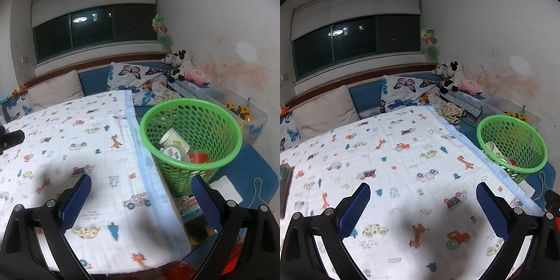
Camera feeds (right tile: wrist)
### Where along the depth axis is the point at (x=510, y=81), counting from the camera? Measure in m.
About 0.826 m

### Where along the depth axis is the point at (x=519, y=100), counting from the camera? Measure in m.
About 0.809 m

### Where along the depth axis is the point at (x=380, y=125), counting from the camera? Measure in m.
About 0.502 m

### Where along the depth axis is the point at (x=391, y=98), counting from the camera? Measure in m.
About 1.147 m

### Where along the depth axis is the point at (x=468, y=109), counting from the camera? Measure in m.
About 1.100 m

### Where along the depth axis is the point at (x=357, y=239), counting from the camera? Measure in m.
About 0.175 m

